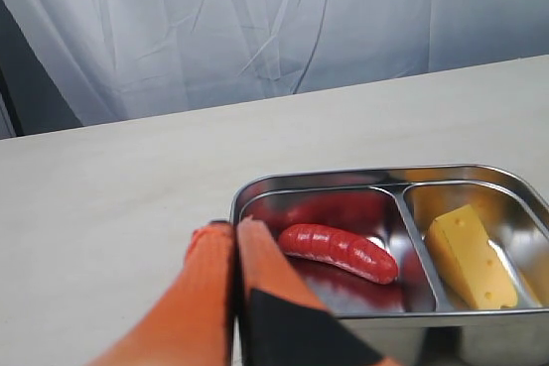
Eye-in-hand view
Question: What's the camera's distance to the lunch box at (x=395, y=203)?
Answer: 38.7 centimetres

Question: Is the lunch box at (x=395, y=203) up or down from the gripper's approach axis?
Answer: Down

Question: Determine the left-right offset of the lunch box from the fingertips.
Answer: 12.9 centimetres right

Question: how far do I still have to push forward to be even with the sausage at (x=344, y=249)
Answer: 22.4 centimetres

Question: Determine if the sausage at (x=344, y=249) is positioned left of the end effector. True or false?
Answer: False

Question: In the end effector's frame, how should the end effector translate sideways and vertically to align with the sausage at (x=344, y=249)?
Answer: 8.8 centimetres right, then 15.1 centimetres down

